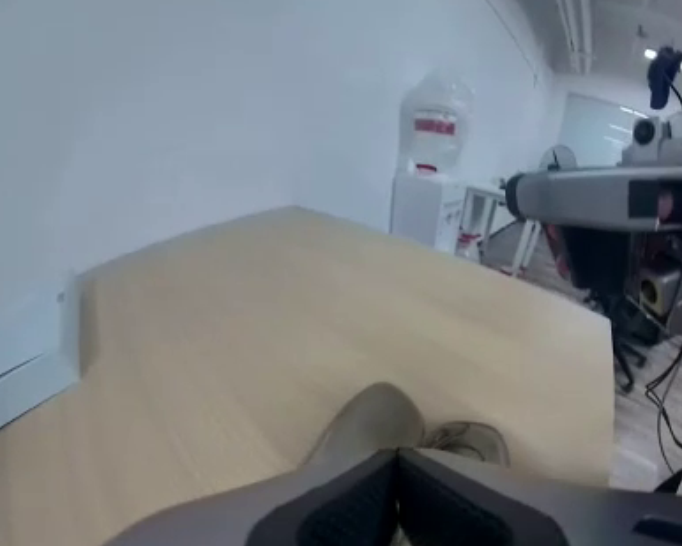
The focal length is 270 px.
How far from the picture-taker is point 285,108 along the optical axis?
2.701 ft

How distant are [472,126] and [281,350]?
2076 mm

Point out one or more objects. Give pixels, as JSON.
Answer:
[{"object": "case", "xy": [370, 421]}]

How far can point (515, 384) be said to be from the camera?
0.806 feet

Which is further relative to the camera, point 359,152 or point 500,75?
point 500,75

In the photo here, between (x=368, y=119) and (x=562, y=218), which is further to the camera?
(x=368, y=119)

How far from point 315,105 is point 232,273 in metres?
0.70

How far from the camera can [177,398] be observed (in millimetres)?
261

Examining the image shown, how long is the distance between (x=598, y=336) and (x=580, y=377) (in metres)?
0.13

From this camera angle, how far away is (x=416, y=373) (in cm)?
27.6

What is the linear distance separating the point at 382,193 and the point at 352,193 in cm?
21.4

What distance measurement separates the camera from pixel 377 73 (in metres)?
1.00

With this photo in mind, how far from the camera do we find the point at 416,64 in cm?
112.8

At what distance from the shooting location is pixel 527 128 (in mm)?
2665

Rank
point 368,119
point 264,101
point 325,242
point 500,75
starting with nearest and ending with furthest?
point 325,242, point 264,101, point 368,119, point 500,75

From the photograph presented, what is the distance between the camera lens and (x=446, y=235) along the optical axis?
134.5cm

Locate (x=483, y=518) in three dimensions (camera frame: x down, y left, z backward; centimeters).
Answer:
(7.3, -4.0, -5.1)

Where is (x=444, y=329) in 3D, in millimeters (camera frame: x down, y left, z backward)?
(77, -142, -343)
